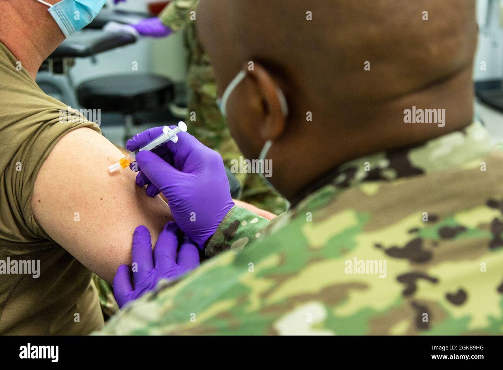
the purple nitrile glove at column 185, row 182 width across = 9 cm
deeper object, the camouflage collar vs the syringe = the syringe
